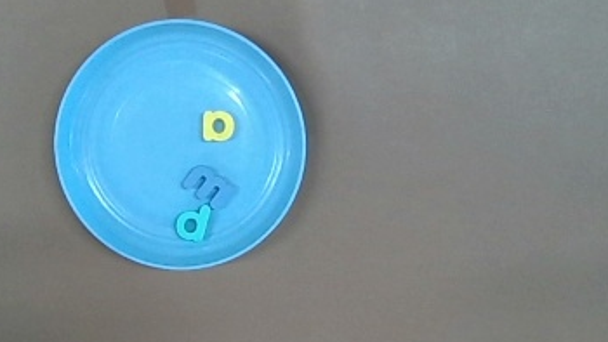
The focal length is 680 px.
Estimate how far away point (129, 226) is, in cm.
55.0
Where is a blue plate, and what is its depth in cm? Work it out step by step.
Pixel: (181, 134)
Opposite edges: (54, 144), (304, 144)
Size in the image = 304 - 54 = 250 px
True size ~ 19.7 cm
Distance = focal length * true size / size in the image = 680 * 19.7 / 250 = 53.6 cm
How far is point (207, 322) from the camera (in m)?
0.571
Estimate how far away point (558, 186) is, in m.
0.562
